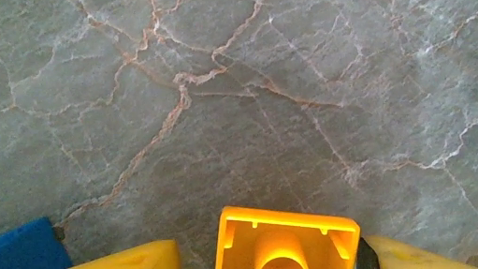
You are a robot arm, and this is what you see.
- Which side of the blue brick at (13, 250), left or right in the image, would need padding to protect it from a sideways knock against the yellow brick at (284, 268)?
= right
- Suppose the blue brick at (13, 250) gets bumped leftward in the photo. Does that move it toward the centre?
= no
